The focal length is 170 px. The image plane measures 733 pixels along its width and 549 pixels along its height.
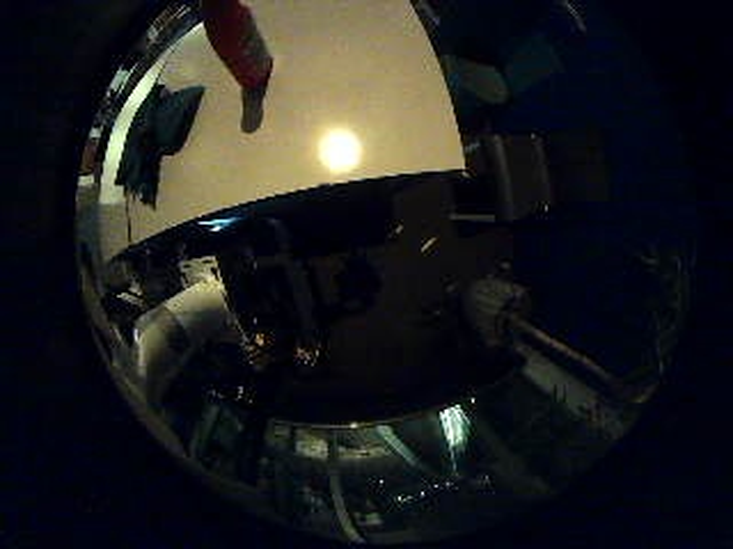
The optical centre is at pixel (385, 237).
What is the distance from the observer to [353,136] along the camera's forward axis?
0.234 metres

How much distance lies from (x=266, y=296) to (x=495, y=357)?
163.6 centimetres

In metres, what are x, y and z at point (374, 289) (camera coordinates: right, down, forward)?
(-0.118, 0.417, 1.202)

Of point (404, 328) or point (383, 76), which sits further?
point (404, 328)

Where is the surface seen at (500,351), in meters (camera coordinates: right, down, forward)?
(0.868, 0.944, 1.021)

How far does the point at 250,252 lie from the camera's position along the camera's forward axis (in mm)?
574

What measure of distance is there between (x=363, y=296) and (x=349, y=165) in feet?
3.645

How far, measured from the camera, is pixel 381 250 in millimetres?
1185

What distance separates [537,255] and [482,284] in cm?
54.2

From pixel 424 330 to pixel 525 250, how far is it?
112.9 cm

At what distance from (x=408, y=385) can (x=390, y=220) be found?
143.8cm

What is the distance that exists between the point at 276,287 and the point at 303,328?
0.243 m

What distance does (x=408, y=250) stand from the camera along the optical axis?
4.054 feet

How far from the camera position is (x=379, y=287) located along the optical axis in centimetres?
120.9

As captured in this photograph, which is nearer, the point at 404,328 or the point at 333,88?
the point at 333,88

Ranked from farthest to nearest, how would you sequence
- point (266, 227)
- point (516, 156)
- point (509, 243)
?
1. point (509, 243)
2. point (516, 156)
3. point (266, 227)

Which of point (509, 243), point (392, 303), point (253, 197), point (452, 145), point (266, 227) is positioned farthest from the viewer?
point (509, 243)

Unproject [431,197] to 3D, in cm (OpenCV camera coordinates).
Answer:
(30.5, -25.4, 123.8)

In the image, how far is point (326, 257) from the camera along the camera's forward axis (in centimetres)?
107.6

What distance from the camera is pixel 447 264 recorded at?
1330mm

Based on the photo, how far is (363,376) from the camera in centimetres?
121.8

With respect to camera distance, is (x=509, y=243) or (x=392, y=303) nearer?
(x=392, y=303)

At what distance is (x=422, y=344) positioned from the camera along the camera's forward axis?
134.7 centimetres
